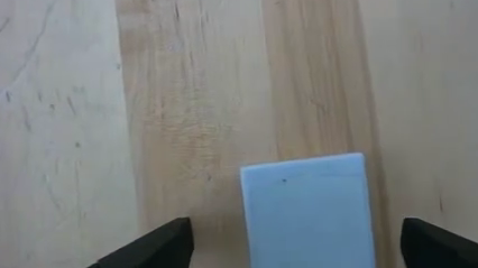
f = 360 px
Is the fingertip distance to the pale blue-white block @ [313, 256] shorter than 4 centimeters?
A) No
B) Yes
B
